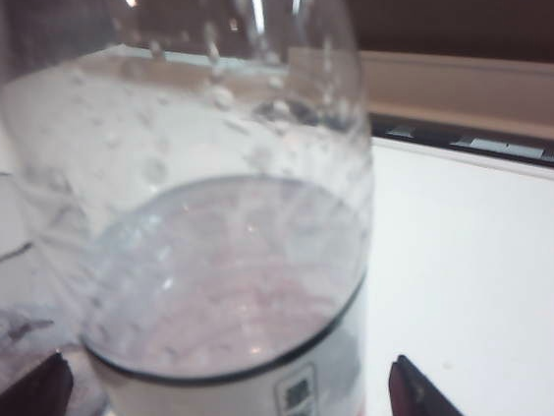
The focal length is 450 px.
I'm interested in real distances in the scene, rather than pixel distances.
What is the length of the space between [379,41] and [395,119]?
92mm

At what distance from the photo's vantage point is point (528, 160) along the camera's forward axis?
368 millimetres

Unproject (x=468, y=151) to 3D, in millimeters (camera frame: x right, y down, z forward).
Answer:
(166, -49, 391)

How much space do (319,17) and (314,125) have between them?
14.1cm

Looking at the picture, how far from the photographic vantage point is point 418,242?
29.4 cm

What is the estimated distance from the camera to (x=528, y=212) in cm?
31.0

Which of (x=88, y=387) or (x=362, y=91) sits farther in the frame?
(x=362, y=91)

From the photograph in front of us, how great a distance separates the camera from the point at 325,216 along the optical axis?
1.062 feet

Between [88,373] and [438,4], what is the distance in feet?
1.45

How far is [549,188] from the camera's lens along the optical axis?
33.2 centimetres

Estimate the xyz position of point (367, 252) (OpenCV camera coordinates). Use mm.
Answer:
(59, 28, 289)

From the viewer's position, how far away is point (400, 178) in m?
0.36

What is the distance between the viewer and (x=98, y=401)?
0.676ft

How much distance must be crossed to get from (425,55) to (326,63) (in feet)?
0.39

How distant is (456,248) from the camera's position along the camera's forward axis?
28.6cm

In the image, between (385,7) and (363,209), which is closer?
(363,209)

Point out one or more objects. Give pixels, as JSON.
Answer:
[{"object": "bottle", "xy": [198, 208]}]

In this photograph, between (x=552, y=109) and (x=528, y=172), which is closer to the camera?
(x=528, y=172)
